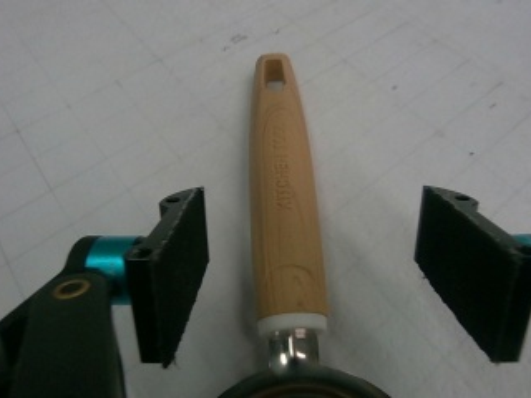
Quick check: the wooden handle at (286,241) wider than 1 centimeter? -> yes
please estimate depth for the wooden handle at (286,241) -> Approximately 112 millimeters.
